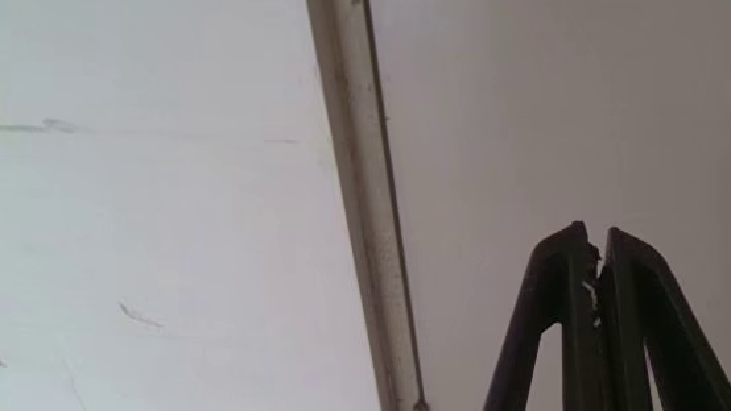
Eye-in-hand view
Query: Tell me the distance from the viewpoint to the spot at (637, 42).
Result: about 590 mm
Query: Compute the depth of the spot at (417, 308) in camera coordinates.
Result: about 795 mm
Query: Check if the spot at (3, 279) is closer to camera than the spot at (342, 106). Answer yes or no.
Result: no
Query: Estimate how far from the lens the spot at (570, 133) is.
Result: about 645 mm
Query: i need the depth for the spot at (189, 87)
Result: about 677 mm
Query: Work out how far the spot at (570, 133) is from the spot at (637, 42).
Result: about 88 mm
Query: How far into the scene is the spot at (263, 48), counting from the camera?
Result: about 641 mm
